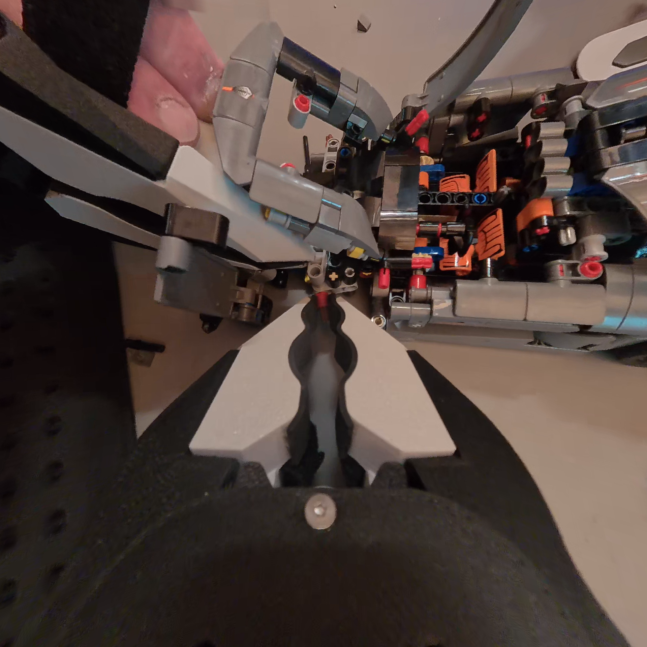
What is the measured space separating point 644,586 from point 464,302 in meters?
0.143

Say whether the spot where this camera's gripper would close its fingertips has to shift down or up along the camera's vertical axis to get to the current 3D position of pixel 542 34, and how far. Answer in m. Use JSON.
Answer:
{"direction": "up", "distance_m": 0.188}

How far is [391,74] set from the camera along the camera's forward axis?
0.644ft

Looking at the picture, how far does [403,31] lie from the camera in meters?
0.205

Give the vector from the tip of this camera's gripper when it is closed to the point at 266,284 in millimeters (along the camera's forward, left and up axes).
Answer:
(13, 35, 9)

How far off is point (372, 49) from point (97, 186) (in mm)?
229

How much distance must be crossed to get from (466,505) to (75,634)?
0.212ft

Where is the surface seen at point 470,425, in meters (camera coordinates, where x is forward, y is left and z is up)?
(0.070, -0.038, -0.026)

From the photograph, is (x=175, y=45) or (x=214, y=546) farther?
(x=175, y=45)

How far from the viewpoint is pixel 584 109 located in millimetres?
100

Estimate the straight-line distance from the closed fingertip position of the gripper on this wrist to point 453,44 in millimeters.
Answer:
214

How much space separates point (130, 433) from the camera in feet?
0.482

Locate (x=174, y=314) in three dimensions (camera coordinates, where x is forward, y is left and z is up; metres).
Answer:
(0.167, 0.092, 0.006)

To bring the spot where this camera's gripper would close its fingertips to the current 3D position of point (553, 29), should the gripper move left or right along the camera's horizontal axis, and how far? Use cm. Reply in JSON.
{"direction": "right", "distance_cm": 16.1}

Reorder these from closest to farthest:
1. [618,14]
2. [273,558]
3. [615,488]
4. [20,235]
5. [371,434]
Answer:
[273,558]
[371,434]
[615,488]
[20,235]
[618,14]

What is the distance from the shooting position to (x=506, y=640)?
0.121 ft

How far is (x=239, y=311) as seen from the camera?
0.428 ft

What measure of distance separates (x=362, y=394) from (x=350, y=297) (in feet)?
0.289

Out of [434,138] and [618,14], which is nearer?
[434,138]

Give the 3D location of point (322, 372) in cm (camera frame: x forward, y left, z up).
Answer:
(15.0, 0.1, -2.7)

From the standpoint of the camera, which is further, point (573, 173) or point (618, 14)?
point (618, 14)

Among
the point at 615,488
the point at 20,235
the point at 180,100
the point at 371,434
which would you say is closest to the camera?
the point at 371,434

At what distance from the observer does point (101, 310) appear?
0.161 meters

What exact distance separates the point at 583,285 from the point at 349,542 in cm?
11.6

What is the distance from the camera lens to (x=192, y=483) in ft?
0.187

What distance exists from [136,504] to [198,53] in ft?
0.427

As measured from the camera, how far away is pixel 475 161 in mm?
142
